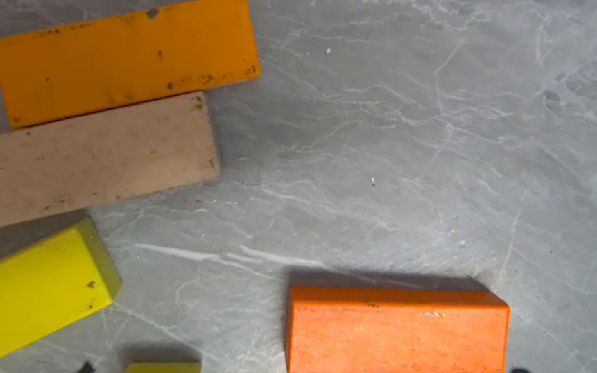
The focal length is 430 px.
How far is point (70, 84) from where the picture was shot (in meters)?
0.144

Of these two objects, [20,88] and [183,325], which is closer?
[20,88]

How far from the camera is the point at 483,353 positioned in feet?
0.578

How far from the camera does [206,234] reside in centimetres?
17.1

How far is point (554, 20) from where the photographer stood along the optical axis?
172mm

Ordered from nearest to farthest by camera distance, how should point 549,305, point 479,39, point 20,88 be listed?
1. point 20,88
2. point 479,39
3. point 549,305

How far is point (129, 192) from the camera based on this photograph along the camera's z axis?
152mm

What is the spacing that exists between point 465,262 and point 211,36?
13.3 centimetres

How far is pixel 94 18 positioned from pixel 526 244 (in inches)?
7.60

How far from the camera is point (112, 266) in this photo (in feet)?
0.546

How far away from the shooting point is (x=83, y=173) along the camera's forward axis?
149 millimetres

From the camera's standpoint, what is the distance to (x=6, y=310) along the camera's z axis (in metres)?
0.154

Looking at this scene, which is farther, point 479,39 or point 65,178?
point 479,39

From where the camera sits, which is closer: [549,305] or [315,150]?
[315,150]

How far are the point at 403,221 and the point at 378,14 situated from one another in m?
0.079

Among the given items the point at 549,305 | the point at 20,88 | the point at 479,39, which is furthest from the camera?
the point at 549,305

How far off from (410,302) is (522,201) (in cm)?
6.3

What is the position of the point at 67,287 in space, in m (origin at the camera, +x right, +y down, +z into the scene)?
(-0.080, 0.032, 0.154)

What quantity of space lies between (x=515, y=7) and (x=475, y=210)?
79 mm

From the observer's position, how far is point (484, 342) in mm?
175

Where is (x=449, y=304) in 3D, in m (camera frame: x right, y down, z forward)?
(0.059, 0.043, 0.173)

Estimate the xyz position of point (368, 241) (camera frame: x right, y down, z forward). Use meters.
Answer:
(0.028, 0.020, 0.179)

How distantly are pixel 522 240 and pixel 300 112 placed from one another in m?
0.109
